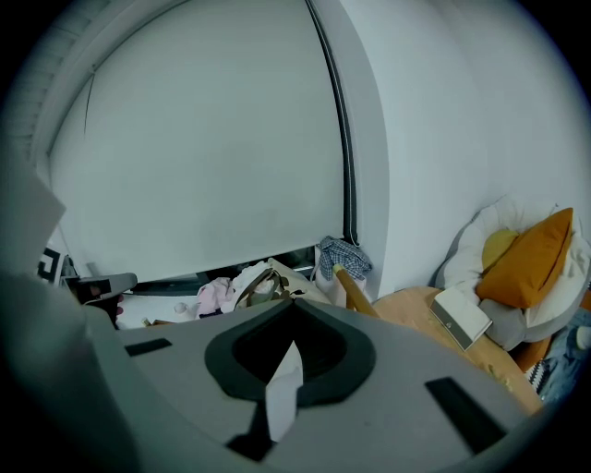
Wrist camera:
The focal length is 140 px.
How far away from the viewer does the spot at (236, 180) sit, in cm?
56 centimetres
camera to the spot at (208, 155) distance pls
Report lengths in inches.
20 inches
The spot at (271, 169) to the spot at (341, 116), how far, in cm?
41 centimetres
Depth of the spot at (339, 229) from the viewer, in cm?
75 centimetres
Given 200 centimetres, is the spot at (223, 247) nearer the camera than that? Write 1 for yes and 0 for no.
1
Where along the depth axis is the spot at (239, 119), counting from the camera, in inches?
18 inches
